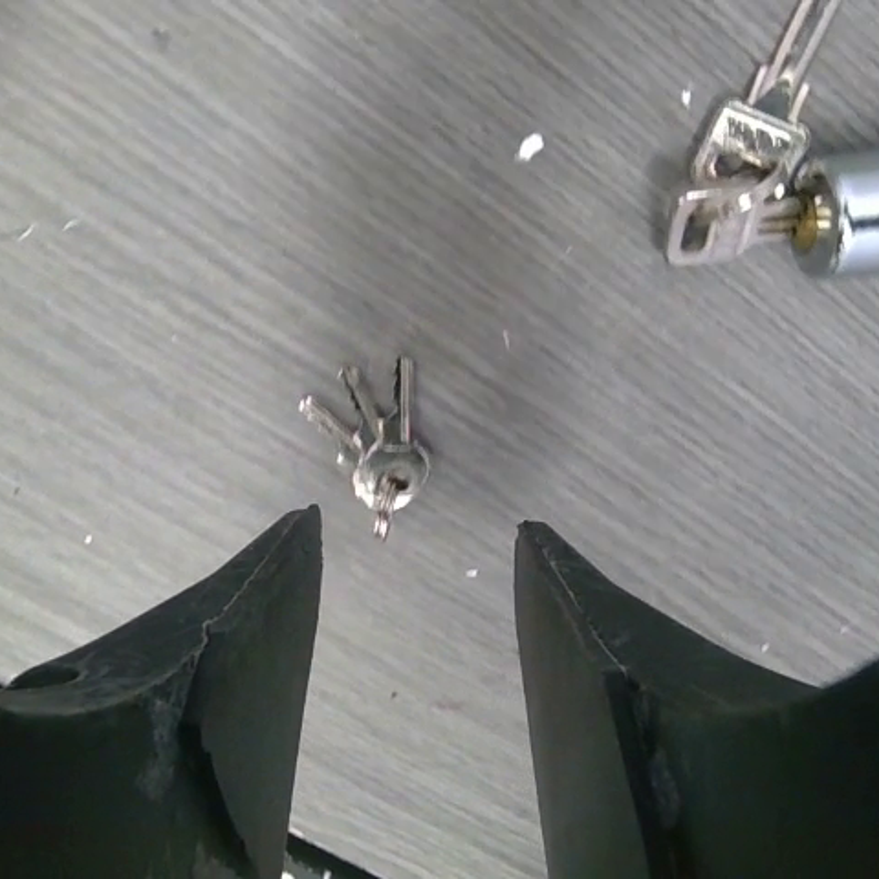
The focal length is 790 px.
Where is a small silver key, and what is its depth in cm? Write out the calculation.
Pixel: (379, 449)
Edges: (346, 369), (419, 490)
Size in the image = sqrt((419 - 346)**2 + (490 - 369)**2) = 141 px
Physical size ~ 3.3 cm
Distance = focal length * physical size / size in the image = 790 * 3.3 / 141 = 18.5 cm
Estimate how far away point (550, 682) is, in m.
0.100
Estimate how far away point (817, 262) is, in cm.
14.0
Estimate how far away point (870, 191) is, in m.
0.131
